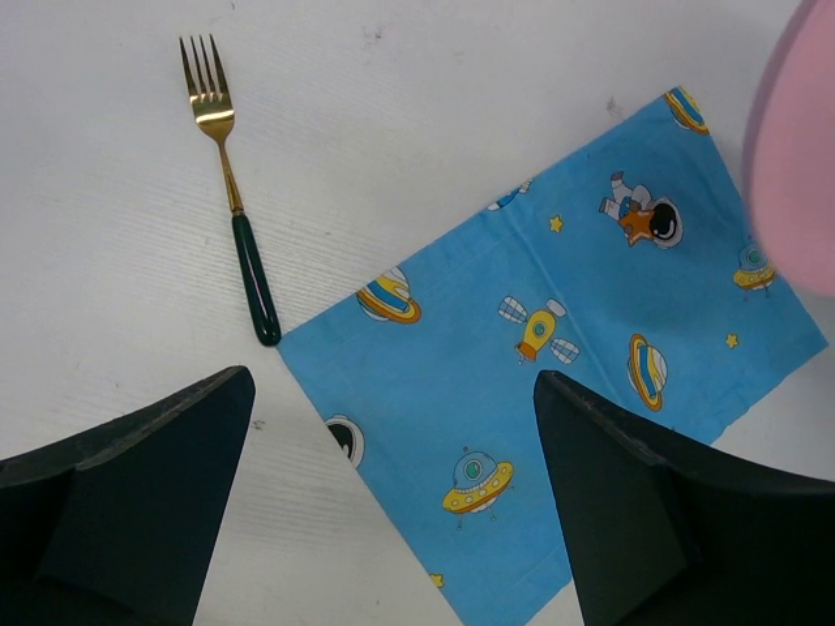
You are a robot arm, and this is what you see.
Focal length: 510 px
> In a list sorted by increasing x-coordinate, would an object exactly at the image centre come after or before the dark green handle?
after
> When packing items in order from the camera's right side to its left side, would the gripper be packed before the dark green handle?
yes
